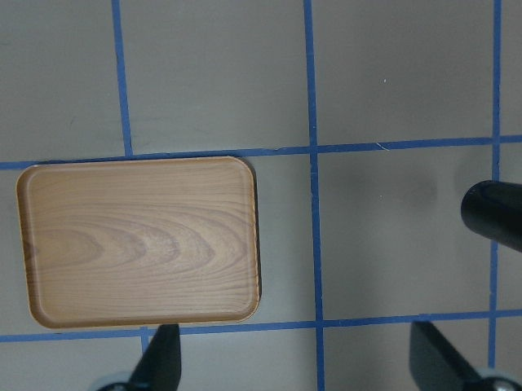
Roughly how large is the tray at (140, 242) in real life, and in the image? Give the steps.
Actual size ≈ 31.3 cm
Edge pixels: (23, 247), (256, 237)
Size in pixels = √((256 − 23)² + (247 − 237)²) = 233 px
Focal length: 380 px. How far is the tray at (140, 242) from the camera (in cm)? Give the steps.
Depth = focal length × actual size ÷ size in pixels = 380 × 31.3 ÷ 233 = 51.0 cm
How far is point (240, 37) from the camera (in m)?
0.483
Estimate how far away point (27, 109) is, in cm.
49.0
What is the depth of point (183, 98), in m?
0.491
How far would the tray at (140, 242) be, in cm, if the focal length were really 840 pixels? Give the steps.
Depth = focal length × actual size ÷ size in pixels = 840 × 31.3 ÷ 233 = 112.8 cm
